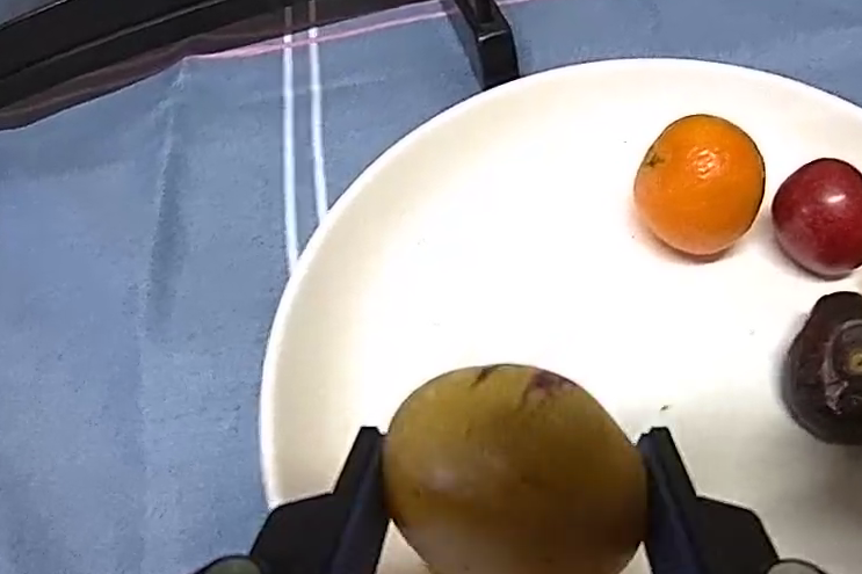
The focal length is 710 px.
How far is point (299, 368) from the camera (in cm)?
19.5
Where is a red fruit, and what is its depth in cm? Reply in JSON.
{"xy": [830, 219], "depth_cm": 21.4}
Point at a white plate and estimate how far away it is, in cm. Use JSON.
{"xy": [487, 240], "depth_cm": 24.1}
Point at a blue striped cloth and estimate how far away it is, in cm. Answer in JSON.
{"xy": [43, 418], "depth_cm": 21.4}
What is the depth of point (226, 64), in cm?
32.3
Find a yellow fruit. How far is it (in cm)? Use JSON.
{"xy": [513, 486], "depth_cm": 9.6}
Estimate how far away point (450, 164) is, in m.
0.243
